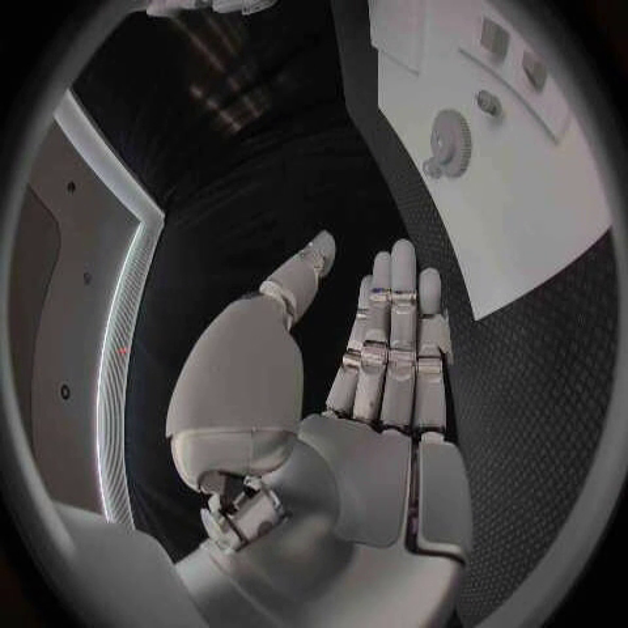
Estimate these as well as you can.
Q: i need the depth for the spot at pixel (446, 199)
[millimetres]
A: around 173 mm
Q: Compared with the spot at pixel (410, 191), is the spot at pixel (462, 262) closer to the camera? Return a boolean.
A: true
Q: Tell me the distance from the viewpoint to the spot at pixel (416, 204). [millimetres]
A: around 271 mm
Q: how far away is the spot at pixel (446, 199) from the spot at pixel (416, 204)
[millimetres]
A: around 108 mm
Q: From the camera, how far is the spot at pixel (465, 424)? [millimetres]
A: around 198 mm
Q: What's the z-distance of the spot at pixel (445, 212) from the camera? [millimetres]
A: around 183 mm
